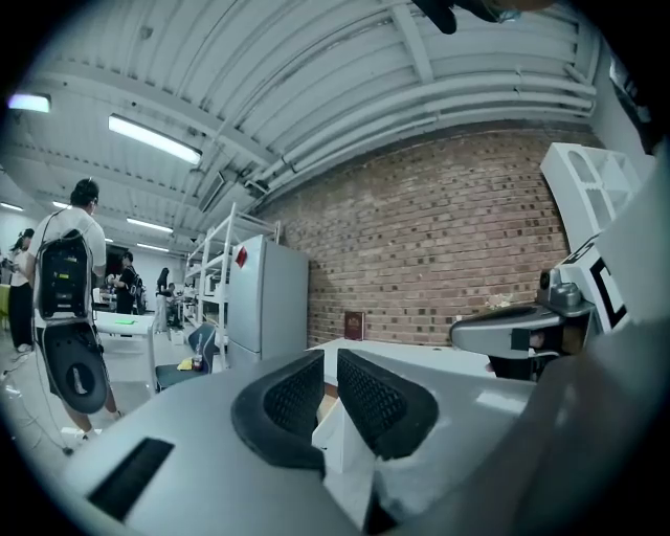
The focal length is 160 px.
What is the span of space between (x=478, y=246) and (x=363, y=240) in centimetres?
87.6

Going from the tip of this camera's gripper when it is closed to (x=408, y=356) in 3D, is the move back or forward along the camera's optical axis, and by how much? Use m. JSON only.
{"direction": "forward", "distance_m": 0.686}

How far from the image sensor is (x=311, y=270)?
161.1cm

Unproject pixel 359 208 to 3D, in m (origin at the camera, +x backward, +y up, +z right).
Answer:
(-1.404, 0.564, 0.238)

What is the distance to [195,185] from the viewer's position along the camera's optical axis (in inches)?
85.62

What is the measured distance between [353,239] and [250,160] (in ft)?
6.56

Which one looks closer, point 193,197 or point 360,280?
point 360,280

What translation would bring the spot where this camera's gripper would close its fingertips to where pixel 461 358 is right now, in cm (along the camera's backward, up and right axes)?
(-52.6, -41.7, 66.2)

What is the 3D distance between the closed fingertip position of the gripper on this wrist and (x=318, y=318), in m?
1.43

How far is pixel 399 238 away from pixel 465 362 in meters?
0.93

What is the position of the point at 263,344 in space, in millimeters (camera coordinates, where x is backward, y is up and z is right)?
(-1032, -549, -512)

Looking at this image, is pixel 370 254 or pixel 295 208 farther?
pixel 295 208

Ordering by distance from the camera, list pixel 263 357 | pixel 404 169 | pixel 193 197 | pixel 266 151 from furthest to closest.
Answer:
pixel 193 197
pixel 266 151
pixel 404 169
pixel 263 357

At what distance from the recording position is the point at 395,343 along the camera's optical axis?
3.456 feet

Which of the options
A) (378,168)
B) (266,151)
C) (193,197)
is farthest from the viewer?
(193,197)

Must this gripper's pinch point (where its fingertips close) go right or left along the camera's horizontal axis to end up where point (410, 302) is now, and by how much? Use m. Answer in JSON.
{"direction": "right", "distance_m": 0.541}

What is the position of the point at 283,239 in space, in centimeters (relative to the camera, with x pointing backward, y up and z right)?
(-196.1, 39.0, -65.1)

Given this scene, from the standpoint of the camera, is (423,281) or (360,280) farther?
(360,280)

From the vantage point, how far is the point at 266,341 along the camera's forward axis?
1057 mm

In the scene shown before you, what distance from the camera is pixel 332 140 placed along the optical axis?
136.4 centimetres

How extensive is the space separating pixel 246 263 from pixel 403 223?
1.29 meters

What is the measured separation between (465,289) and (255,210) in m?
3.00

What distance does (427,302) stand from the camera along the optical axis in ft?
3.25

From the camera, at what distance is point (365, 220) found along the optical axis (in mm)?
1348

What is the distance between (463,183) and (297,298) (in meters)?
1.67

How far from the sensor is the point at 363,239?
1.33 metres

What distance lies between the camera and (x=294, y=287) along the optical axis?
4.487ft
